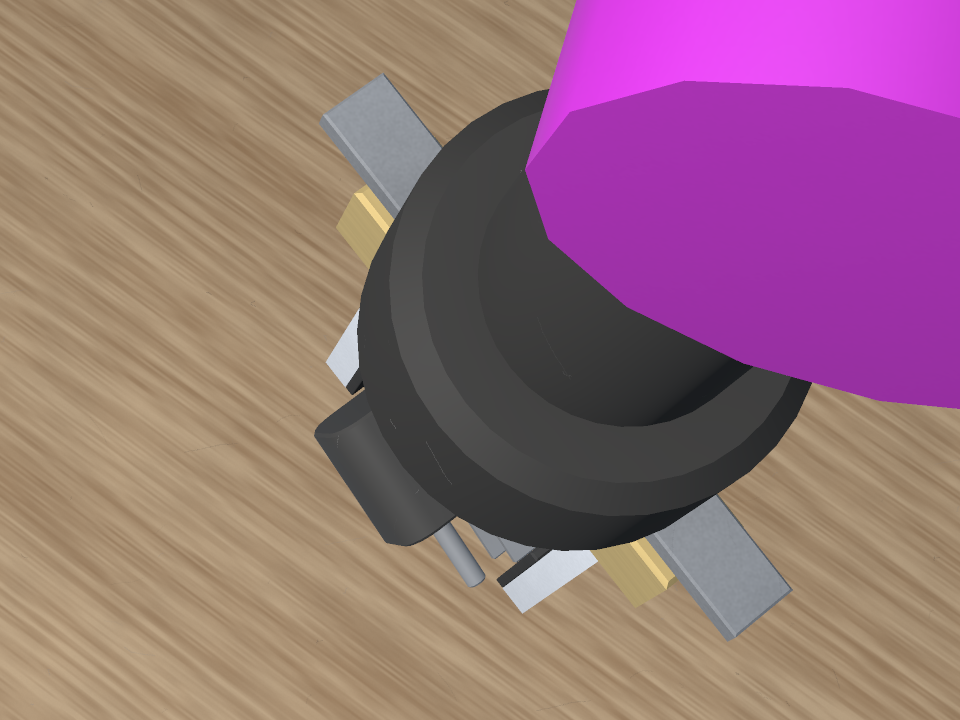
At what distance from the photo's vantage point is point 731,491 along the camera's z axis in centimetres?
160.3

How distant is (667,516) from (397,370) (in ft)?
0.171

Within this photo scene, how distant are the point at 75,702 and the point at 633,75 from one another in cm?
131.6

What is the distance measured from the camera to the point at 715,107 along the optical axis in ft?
0.880

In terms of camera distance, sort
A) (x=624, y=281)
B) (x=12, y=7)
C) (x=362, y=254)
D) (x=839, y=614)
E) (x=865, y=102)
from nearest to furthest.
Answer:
(x=865, y=102), (x=624, y=281), (x=362, y=254), (x=839, y=614), (x=12, y=7)

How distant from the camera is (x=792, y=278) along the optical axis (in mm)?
301

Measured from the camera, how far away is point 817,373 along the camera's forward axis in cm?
32.4

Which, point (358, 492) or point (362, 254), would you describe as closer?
point (362, 254)

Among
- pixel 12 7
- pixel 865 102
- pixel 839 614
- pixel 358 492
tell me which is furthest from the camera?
pixel 12 7

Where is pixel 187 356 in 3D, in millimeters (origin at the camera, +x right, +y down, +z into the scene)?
(-177, -2, 1622)

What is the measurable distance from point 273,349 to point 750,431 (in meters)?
1.192

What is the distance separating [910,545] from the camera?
1595 millimetres

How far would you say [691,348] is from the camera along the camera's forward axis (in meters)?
0.390

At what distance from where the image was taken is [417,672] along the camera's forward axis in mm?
1557

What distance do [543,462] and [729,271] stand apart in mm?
138

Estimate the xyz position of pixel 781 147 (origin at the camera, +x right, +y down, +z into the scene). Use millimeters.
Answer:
(31, -22, 272)

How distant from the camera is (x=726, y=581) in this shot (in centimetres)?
48.4

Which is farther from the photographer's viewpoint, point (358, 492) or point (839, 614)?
point (839, 614)

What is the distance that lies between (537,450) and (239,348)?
119.7 centimetres

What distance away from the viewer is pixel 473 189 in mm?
446

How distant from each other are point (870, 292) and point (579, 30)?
44mm

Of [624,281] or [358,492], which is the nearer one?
[624,281]

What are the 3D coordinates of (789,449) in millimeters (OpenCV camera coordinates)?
(186, 54, 1614)
